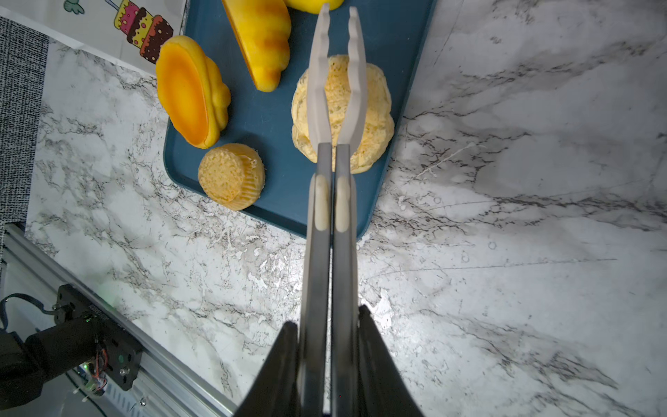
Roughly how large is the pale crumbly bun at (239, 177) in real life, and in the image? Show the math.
True span ≈ 6.5 cm
Opposite edges: (202, 159), (261, 189)
Apparent span = √((261 - 202)² + (189 - 159)²) = 66 px
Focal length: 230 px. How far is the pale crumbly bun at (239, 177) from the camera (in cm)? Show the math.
Distance = focal length · true span / apparent span = 230 · 6.5 / 66 = 22.7 cm
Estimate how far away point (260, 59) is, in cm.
19.9
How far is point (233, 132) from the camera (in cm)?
26.8
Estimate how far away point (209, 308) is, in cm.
29.8
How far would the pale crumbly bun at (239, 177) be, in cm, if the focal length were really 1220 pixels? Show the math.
Distance = focal length · true span / apparent span = 1220 · 6.5 / 66 = 120.2 cm
